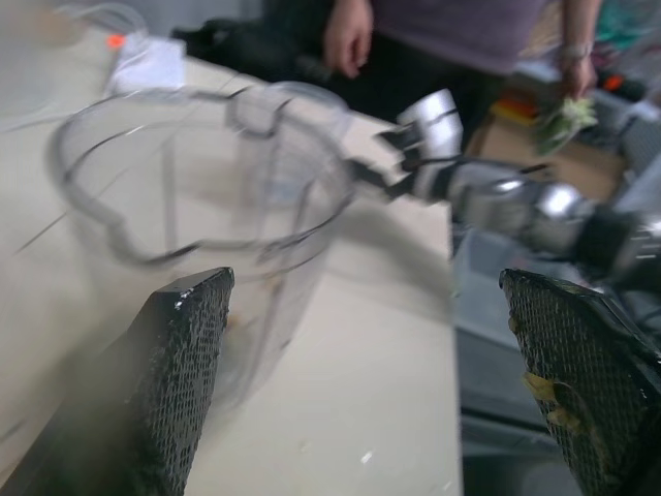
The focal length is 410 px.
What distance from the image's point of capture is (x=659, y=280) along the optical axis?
0.316 meters

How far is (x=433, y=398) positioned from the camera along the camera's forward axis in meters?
0.330

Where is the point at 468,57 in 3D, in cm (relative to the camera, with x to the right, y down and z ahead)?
(28.6, -39.4, 83.8)

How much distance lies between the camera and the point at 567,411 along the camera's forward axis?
7.4 centimetres

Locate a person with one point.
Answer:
[454,31]

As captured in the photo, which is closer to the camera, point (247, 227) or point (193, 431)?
point (193, 431)

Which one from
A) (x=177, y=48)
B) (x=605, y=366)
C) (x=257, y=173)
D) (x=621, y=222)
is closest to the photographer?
(x=605, y=366)

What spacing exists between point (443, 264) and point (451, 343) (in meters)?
0.110

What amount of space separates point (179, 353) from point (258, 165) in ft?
0.649

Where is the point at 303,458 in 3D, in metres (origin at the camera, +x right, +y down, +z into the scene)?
(-0.018, 0.141, 0.270)

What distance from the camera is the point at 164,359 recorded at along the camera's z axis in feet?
0.201

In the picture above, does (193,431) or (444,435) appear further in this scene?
(444,435)

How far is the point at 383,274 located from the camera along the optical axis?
16.50 inches

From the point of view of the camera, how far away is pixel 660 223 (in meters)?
0.325

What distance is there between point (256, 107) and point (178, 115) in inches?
1.72

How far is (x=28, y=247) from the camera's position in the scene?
34.1 cm

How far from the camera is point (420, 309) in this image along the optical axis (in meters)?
0.397

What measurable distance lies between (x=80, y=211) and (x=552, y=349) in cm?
14.7
